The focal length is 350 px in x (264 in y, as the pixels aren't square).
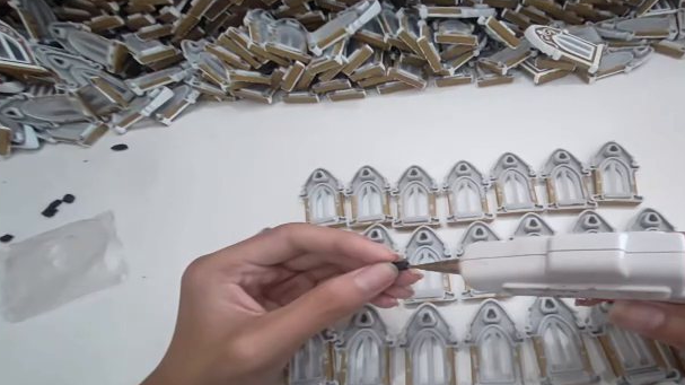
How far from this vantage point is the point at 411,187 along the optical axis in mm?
293

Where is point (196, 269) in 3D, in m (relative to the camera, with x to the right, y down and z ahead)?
(-0.064, 0.048, 0.182)

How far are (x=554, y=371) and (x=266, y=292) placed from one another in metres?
0.174

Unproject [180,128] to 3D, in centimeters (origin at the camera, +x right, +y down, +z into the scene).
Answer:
(-14.7, -7.6, 44.4)

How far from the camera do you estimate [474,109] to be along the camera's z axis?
339 millimetres

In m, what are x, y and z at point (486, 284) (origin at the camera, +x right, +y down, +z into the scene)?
(0.050, 0.043, 0.116)

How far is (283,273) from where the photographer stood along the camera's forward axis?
0.628 ft

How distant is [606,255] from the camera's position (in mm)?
84

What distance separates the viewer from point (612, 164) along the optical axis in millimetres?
245

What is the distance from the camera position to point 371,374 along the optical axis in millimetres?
199

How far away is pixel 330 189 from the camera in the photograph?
0.317 metres

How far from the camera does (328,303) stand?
0.489 feet

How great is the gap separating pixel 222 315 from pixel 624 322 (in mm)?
166

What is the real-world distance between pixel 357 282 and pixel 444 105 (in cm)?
27.2

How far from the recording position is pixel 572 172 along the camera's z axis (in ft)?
0.826

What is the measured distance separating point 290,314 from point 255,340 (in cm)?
1.8
